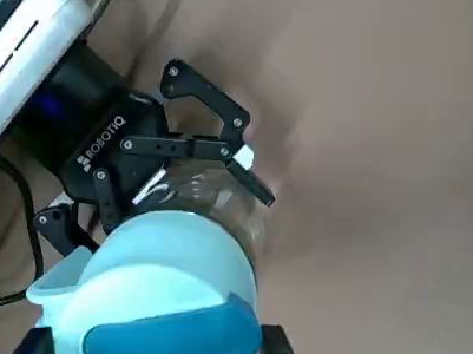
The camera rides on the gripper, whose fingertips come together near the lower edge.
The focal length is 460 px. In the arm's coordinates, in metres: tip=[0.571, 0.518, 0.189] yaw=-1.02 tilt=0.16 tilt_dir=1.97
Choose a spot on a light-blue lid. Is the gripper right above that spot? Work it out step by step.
Light-blue lid: pixel (158, 289)
Where the gripper would land: (159, 339)
Gap right in the image ≈ 0.004 m
Gap up in the image ≈ 0.024 m
Image right, in the arm's axes = (cos(yaw), sin(yaw)) = (cos(-1.02), sin(-1.02)) = (0.523, -0.852)
Image up, in the arm's axes = (-sin(yaw), cos(yaw)) = (0.852, 0.523)
Move = gap right · image right + gap up · image up = 0.004 · (0.523, -0.852) + 0.024 · (0.852, 0.523) = (0.023, 0.009) m
Goal = tip + move = (0.571, 0.518) + (0.023, 0.009) = (0.594, 0.527) m
Length of the move = √(0.023² + 0.009²) = 0.025 m
Lined up (within 0.02 m)? 0.025 ≥ 0.02, so no
